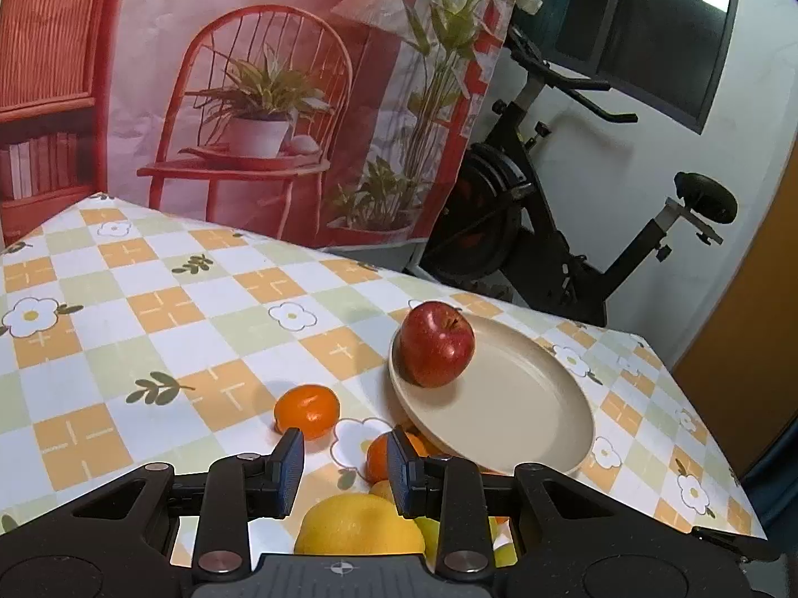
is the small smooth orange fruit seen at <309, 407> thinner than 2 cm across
no
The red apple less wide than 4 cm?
no
